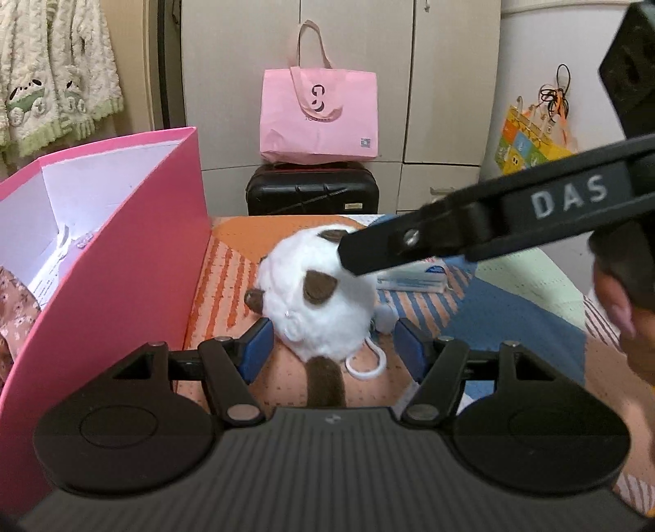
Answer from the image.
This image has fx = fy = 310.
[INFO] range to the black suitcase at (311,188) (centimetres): 76
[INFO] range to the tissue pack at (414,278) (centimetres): 23
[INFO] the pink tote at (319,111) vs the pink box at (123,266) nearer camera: pink box
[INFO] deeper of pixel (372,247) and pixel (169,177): pixel (169,177)
